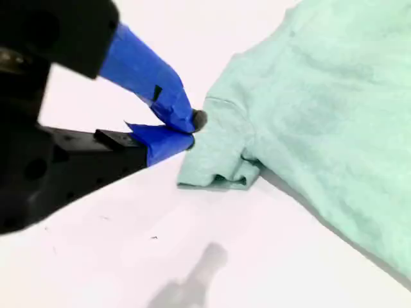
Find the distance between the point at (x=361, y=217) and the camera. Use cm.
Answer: 11.6 cm
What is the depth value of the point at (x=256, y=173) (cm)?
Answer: 14.7 cm
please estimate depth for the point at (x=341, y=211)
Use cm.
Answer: 12.1 cm
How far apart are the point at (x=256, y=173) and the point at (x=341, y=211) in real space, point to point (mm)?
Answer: 48 mm
